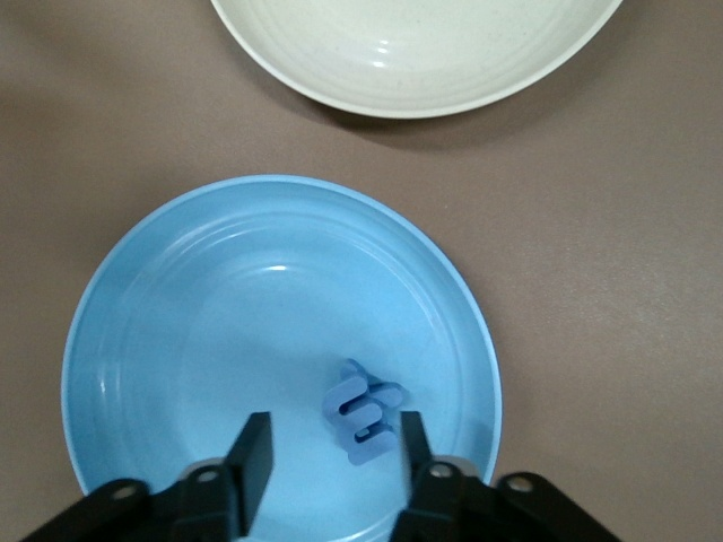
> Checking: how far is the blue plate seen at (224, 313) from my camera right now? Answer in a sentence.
I'd estimate 23.0 centimetres.
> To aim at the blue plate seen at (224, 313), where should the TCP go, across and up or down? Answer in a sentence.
The move is 6.2 centimetres left and 3.0 centimetres up.
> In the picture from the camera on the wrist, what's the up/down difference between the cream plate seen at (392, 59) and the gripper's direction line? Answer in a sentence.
Offset is 16.1 centimetres up.
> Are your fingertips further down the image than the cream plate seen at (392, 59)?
Yes.
